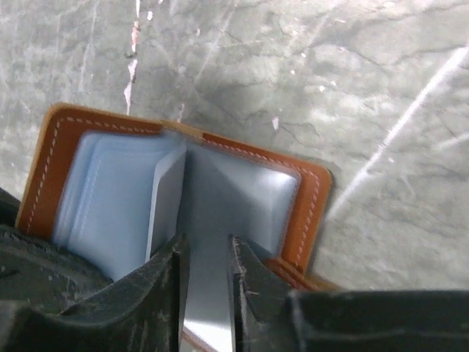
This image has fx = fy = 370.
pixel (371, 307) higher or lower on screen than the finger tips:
lower
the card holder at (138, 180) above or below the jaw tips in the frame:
above
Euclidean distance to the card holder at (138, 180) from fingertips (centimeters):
4.0
